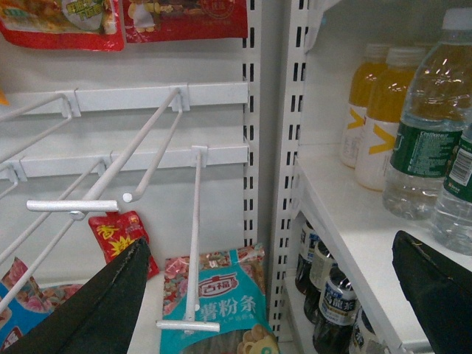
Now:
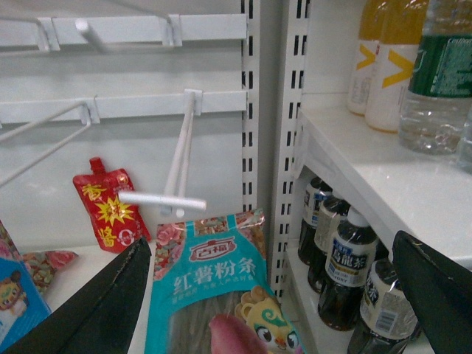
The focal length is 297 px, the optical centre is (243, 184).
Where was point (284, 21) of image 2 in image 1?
[282, 82]
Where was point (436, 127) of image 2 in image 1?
[413, 199]
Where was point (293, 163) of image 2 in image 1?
[290, 203]
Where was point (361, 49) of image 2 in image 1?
[351, 112]
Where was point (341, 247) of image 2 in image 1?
[332, 291]
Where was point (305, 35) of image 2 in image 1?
[301, 95]
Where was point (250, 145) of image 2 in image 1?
[251, 188]
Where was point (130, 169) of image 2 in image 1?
[141, 211]
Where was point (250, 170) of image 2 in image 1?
[251, 209]
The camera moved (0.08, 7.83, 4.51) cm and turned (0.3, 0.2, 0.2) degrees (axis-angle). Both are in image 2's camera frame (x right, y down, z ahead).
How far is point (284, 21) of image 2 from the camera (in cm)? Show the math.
Same point in image 1: (282, 82)
Lens distortion: small
Without the rotation = (282, 82) rotated by (-0.3, -0.2, -0.2) degrees = (281, 84)
Disparity in y = 84 - 21 = 63 px
Pixels from centre = 84 - 184 = -100 px
Depth = (focal length × move down - pixels from centre × move ahead) / disparity = (297 × 7.83 - (-100) × 4.51) / 63 = (2325.51 - (-451)) / 63 = 2776.51 / 63 = 44.1 cm
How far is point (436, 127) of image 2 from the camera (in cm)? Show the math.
Same point in image 1: (413, 199)
Lens distortion: small
Without the rotation = (413, 199) rotated by (-0.3, -0.2, -0.2) degrees = (412, 200)
Disparity in y = 200 - 127 = 73 px
Pixels from centre = 200 - 184 = 16 px
Depth = (focal length × move down - pixels from centre × move ahead) / disparity = (297 × 7.83 - 16 × 4.51) / 73 = (2325.51 - 72.16) / 73 = 2253.35 / 73 = 30.9 cm
